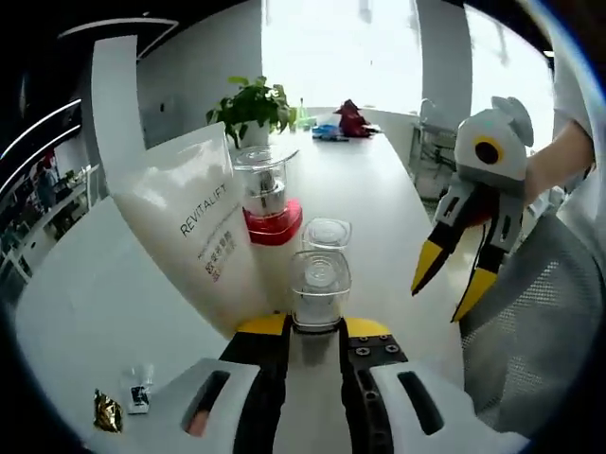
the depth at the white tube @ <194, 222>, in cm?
approx. 6.2 cm

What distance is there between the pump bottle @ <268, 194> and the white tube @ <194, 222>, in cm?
approx. 5.0 cm

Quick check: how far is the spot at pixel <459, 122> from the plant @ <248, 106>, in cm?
approx. 224.6 cm

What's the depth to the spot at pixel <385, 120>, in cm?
approx. 183.6 cm

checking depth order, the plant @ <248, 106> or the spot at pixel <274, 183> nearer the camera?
the spot at pixel <274, 183>

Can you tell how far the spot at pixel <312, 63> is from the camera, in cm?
approx. 168.7 cm

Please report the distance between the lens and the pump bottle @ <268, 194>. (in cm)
approx. 10.7 cm

